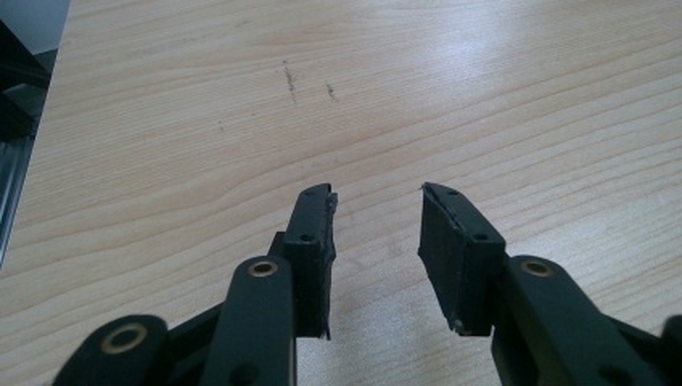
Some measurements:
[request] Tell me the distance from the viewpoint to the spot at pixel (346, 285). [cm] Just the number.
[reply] 13.7
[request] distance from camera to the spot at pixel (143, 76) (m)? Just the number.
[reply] 0.224
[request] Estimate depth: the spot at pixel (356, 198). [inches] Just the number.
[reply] 6.2
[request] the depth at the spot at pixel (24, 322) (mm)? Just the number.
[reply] 142
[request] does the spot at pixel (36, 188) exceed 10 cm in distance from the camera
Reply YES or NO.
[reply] YES
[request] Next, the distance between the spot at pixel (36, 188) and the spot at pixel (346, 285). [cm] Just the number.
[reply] 17.2
